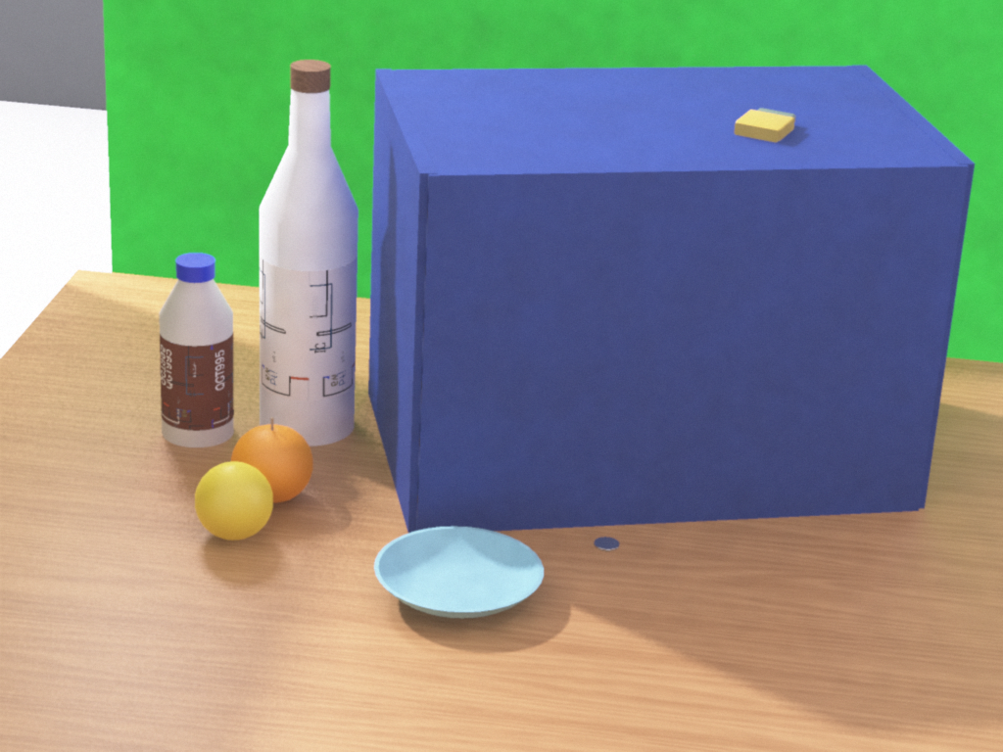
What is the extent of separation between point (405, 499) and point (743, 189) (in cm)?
34.0

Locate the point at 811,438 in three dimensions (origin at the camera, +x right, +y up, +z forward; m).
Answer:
(0.232, -0.047, 1.631)

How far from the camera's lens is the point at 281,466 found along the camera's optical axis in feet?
5.28

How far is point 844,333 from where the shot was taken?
5.242ft

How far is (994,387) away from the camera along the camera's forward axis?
188.9cm

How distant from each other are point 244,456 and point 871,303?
1.557 ft

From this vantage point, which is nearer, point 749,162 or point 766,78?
point 749,162

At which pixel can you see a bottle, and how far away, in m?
(309, 275), 1.665 m

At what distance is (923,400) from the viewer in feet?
5.36

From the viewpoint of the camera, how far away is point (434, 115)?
1.61m

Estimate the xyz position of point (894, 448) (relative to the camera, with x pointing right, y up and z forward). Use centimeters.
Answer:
(29.8, -5.5, 164.8)

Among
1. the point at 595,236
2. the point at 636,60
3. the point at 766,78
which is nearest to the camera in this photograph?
the point at 595,236

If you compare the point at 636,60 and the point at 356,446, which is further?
the point at 636,60

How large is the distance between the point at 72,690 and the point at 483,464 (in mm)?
352

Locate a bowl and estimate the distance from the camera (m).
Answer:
[458,571], 1.553 m

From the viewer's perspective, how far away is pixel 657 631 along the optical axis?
4.920 feet

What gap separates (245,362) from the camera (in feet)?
6.11

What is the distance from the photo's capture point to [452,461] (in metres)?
1.58

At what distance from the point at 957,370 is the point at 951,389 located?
41mm
